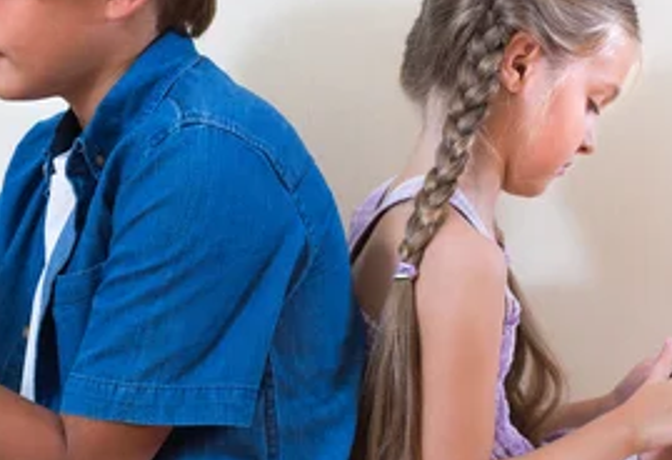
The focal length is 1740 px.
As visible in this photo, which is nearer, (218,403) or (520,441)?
(218,403)

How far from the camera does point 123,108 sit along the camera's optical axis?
120 cm

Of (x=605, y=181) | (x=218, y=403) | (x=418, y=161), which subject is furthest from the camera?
(x=605, y=181)

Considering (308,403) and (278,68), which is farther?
(278,68)

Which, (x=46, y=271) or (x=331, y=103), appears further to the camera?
(x=331, y=103)

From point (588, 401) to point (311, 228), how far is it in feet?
1.34

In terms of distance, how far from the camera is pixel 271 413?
1.19m

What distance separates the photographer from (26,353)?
127 centimetres

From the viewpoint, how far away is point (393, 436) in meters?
1.26

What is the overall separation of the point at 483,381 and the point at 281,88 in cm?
41

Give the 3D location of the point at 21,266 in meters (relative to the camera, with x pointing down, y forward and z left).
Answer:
(0.03, 1.32, 0.24)

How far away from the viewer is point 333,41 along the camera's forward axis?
60.8 inches

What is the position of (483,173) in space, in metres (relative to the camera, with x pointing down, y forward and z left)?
(-0.04, 1.32, -0.11)

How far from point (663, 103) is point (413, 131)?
24cm

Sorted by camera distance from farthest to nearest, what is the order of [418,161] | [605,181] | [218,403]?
[605,181] → [418,161] → [218,403]

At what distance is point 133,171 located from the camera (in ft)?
3.83

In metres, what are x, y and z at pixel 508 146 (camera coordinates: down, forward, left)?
(-0.06, 1.33, -0.13)

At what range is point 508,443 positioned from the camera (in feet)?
4.42

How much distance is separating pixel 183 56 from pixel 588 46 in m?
0.31

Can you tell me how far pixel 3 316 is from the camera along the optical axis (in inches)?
51.8

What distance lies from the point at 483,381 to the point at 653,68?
1.54 feet

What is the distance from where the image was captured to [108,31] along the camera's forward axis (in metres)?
1.21

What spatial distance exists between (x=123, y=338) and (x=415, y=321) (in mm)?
236
